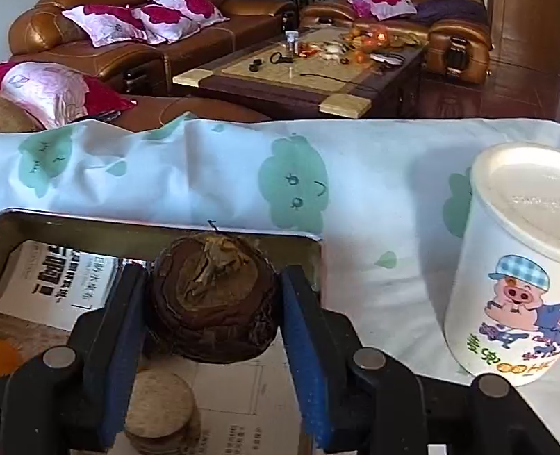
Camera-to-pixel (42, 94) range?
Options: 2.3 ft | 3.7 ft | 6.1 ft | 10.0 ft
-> 3.7 ft
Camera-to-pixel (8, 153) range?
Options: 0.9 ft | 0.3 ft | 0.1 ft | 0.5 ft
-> 0.9 ft
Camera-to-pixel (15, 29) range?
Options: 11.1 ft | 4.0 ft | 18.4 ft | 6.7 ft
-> 6.7 ft
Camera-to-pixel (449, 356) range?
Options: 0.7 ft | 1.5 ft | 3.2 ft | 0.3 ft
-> 0.7 ft
